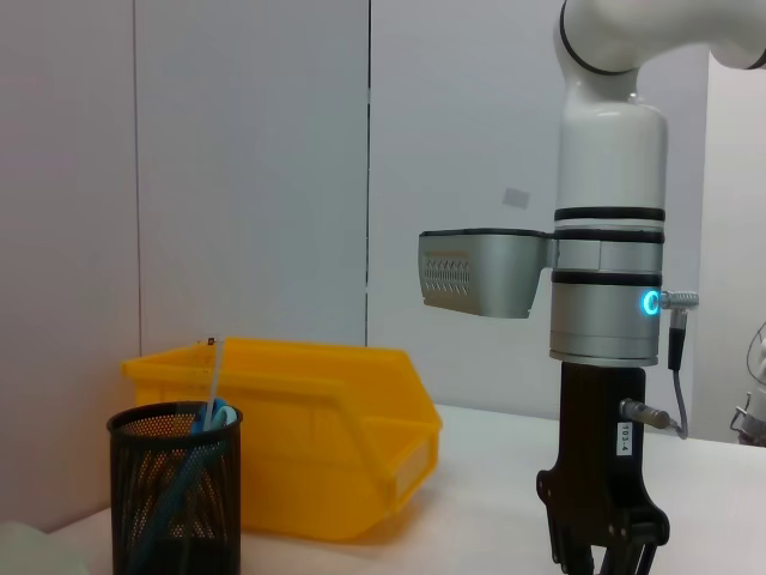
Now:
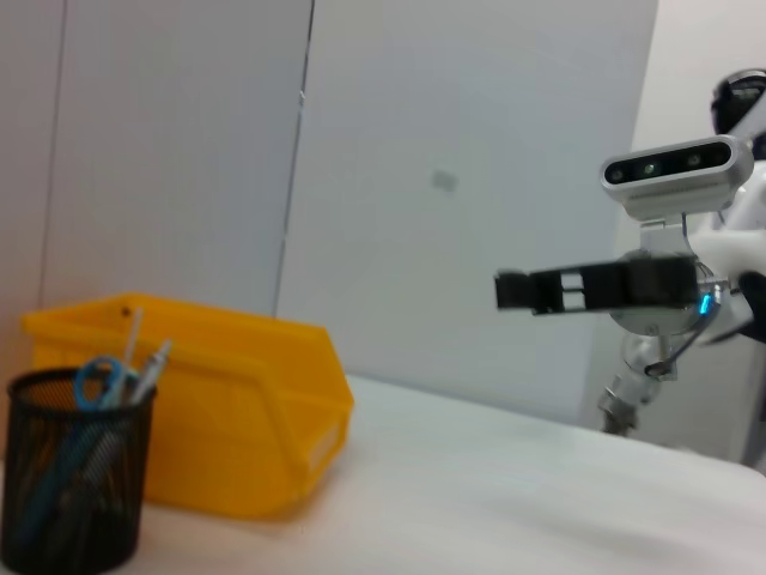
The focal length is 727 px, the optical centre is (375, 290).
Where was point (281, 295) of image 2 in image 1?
[371, 332]
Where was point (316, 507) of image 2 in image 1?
[412, 528]
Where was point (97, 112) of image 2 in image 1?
[177, 171]
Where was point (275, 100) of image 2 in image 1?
[345, 144]
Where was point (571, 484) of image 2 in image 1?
[684, 493]
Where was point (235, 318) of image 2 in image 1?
[319, 350]
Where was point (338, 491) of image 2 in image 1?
[434, 513]
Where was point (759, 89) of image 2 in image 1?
out of view
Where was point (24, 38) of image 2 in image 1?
[104, 111]
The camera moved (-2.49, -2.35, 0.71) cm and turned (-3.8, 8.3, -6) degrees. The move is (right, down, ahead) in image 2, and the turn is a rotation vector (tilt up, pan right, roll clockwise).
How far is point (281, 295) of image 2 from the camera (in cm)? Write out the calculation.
Same point in image 1: (371, 332)
Lens distortion: small
Without the rotation = (371, 332) rotated by (3.8, -8.3, 6) degrees = (263, 278)
Shift in x = 263 - 281 = -18 px
Pixels from centre = 263 - 375 = -112 px
Depth = (focal length * move right - pixels from centre * move ahead) / shift = (727 * (-2.49) - (-112) * 0.71) / (-18) = (-1810.23 - (-79.52)) / (-18) = -1730.71 / (-18) = 96.2 cm
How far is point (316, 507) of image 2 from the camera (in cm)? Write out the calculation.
Same point in image 1: (412, 528)
Lens distortion: small
Without the rotation = (412, 528) rotated by (3.8, -8.3, 6) degrees = (285, 474)
Shift in y = 474 - 507 = -33 px
Pixels from centre = 474 - 290 = 184 px
Depth = (focal length * move down - pixels from centre * move ahead) / shift = (727 * (-2.35) - 184 * 0.71) / (-33) = (-1708.45 - 130.64) / (-33) = -1839.09 / (-33) = 55.7 cm
